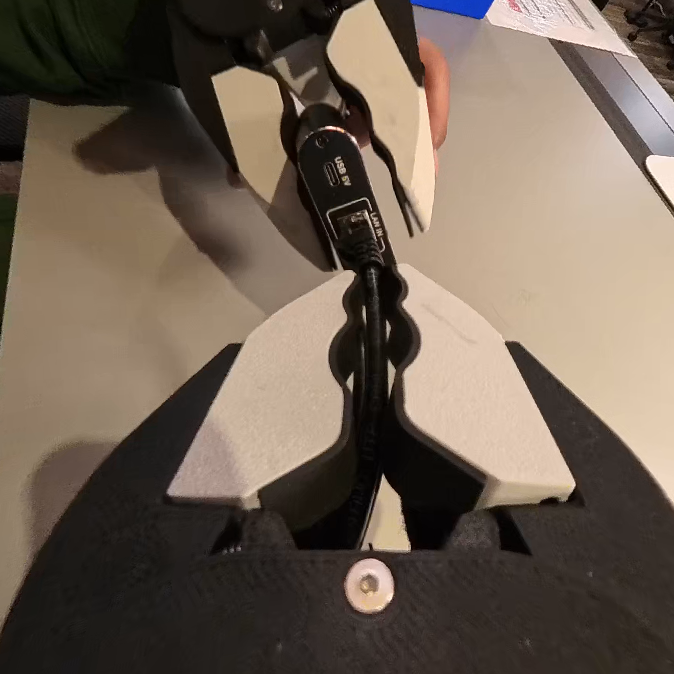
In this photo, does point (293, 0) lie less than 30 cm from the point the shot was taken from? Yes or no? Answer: yes
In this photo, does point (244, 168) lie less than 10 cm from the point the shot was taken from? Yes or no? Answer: no
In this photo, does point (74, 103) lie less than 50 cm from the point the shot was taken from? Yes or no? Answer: yes
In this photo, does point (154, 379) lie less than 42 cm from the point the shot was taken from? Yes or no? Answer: yes
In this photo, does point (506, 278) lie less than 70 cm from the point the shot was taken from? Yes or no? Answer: yes
